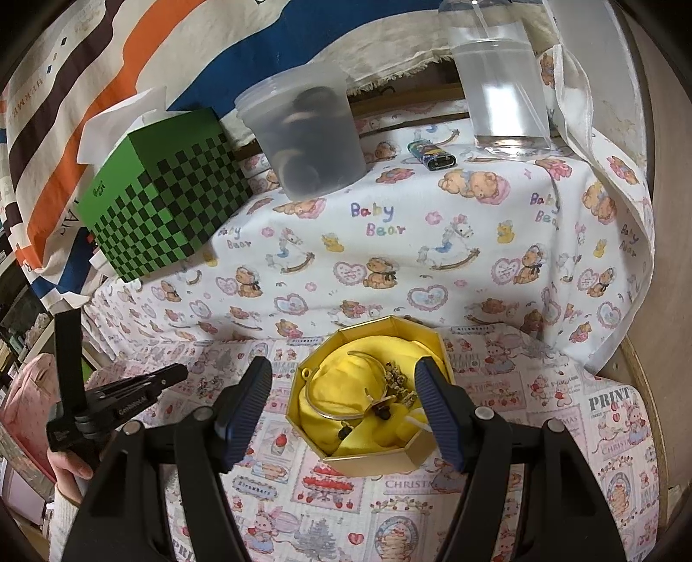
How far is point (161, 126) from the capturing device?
0.165m

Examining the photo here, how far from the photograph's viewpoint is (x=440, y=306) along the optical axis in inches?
8.98

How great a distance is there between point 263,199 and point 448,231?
6.98 inches

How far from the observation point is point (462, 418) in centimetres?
7.2

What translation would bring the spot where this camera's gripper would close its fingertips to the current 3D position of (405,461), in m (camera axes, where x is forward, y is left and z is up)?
(0.001, -0.035, -0.063)

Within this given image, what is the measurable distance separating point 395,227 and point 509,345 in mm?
148

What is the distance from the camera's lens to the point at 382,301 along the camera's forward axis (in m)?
0.237

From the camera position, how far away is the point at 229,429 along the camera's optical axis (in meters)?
0.069

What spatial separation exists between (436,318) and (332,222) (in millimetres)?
131

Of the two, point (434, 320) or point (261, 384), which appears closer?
point (261, 384)

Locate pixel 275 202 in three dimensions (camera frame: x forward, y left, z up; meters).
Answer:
(0.220, 0.060, 0.079)

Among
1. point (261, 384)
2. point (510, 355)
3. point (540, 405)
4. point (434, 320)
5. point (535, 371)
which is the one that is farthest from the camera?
point (434, 320)

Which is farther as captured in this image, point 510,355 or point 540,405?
point 510,355

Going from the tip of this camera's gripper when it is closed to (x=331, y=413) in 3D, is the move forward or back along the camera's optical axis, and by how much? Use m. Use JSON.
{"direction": "forward", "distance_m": 0.053}

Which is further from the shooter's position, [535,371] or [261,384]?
[535,371]

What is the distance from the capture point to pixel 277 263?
232mm

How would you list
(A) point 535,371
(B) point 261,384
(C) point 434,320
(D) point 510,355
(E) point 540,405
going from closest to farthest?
(B) point 261,384
(E) point 540,405
(A) point 535,371
(D) point 510,355
(C) point 434,320

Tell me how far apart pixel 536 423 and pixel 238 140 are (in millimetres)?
397

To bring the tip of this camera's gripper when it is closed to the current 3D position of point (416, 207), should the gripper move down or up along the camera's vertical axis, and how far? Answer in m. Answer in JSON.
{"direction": "up", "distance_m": 0.093}

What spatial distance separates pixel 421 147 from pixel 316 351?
198 millimetres

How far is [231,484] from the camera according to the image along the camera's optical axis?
167mm

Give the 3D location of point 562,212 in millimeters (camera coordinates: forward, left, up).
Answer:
(132, -152, 55)

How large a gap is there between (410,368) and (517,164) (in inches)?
6.63

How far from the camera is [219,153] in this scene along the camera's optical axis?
0.246 m

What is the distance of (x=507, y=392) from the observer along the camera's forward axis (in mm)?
169

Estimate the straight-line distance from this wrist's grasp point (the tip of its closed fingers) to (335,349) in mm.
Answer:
96

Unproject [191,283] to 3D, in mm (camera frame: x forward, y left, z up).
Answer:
(269, 175, 10)
